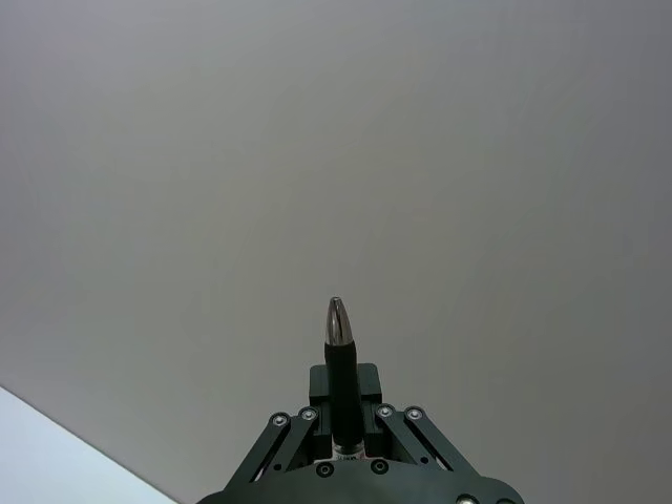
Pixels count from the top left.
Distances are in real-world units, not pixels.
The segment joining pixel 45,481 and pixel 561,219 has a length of 57.0 cm.
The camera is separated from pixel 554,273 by 23.8 cm.
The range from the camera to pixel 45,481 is 45.5 cm.
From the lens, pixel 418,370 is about 28.4 cm away.
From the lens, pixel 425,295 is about 27.2 cm away.
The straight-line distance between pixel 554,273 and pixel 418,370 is 10.9 cm.
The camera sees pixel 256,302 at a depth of 32.9 cm.
